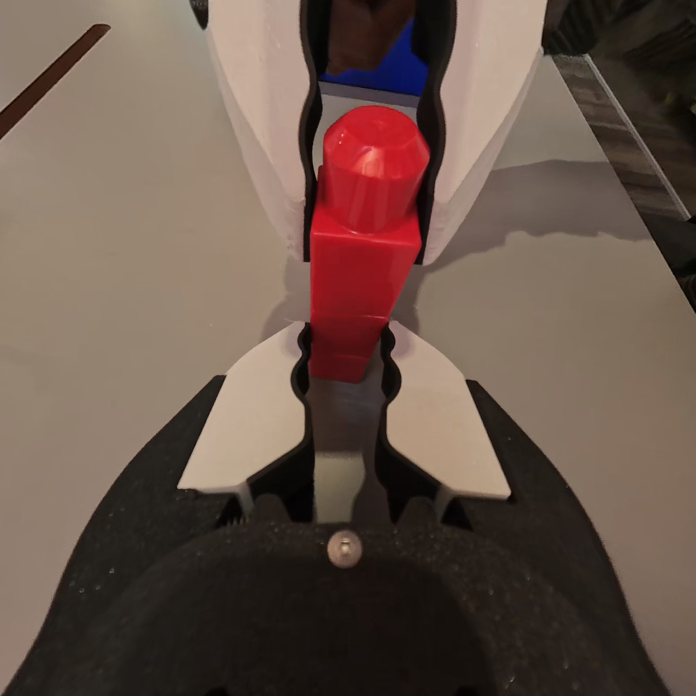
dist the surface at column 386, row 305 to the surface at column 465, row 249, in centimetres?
17.2
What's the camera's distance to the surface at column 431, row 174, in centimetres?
7.7
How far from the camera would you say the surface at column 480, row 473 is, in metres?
0.066
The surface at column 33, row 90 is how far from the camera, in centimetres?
27.5
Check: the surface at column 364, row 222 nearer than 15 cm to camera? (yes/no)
yes
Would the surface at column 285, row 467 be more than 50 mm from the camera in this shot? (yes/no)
yes
